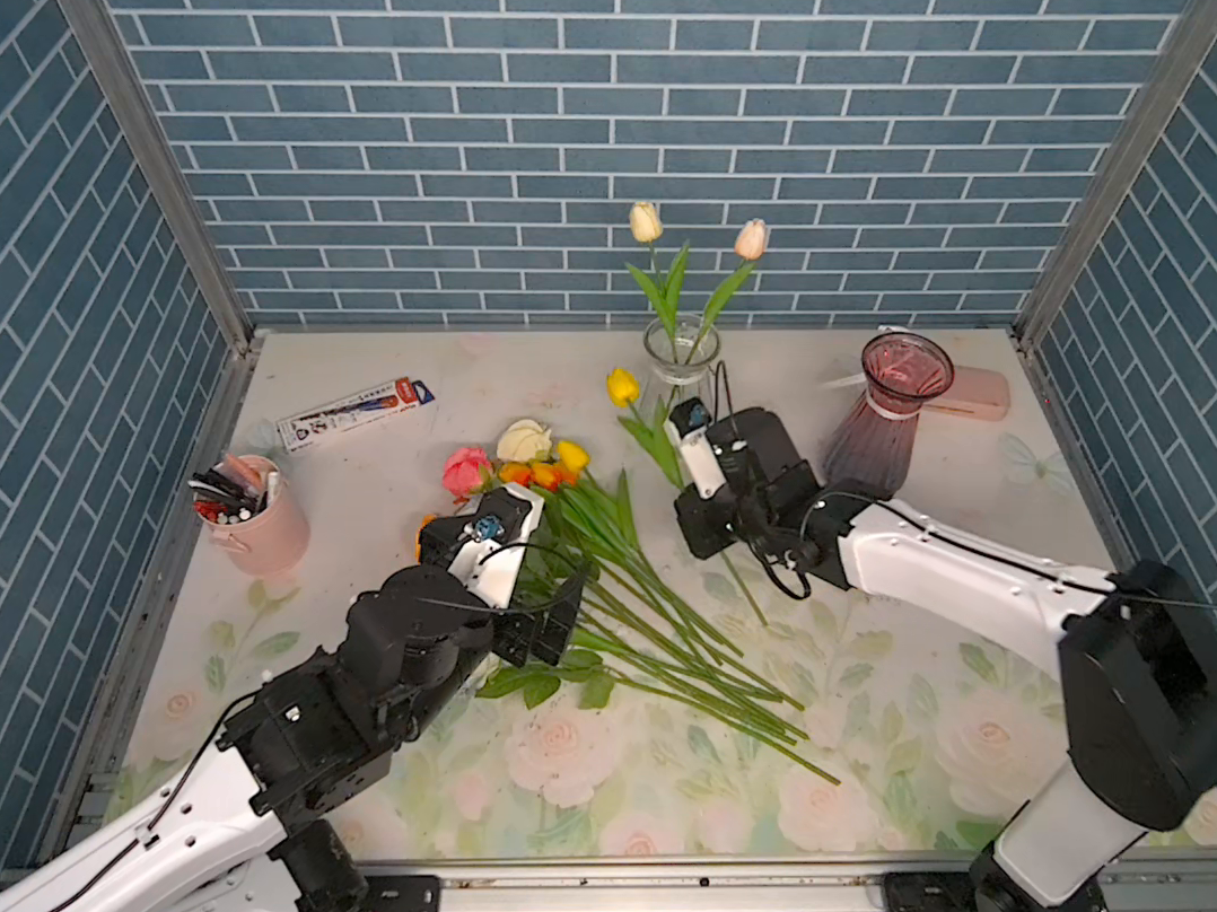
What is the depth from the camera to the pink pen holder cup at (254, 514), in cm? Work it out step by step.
Edge pixels: (218, 544), (290, 483)
Actual size: about 9.8 cm
Apparent size = sqrt((290 - 218)^2 + (544 - 483)^2) = 94 px
Focal length: about 830 px
Distance = focal length * actual size / apparent size = 830 * 9.8 / 94 = 86.5 cm
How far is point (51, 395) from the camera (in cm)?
85.1
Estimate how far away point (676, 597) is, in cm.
95.9
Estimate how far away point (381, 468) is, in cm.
108.5
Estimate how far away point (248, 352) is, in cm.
123.9
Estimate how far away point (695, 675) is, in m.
0.898
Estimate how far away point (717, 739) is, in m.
0.862
